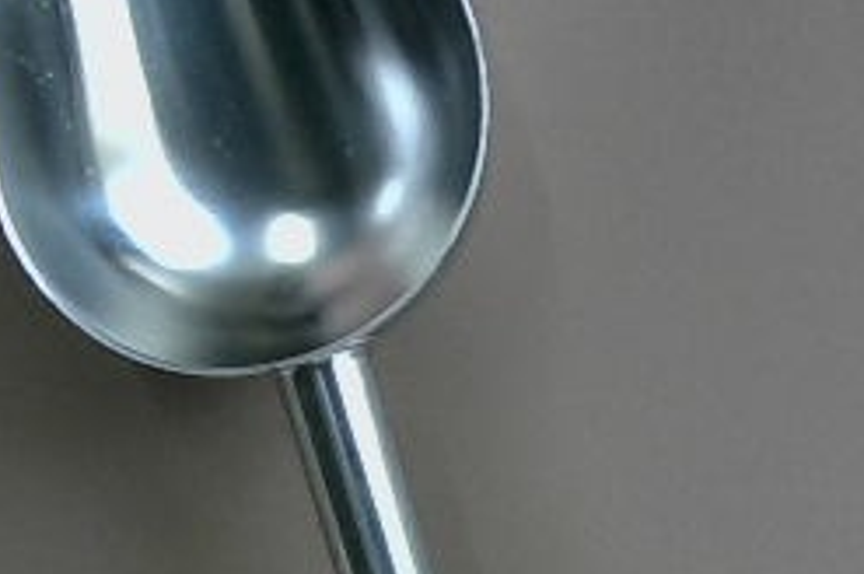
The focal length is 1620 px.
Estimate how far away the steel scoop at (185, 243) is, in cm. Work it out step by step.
True span ≈ 8.7 cm
Edge pixels: (21, 269), (474, 199)
Apparent span = √((474 − 21)² + (269 − 199)²) = 458 px
Depth = focal length × true span ÷ apparent span = 1620 × 8.7 ÷ 458 = 30.8 cm
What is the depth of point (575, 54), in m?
0.33
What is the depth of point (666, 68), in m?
0.33
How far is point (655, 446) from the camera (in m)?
0.35
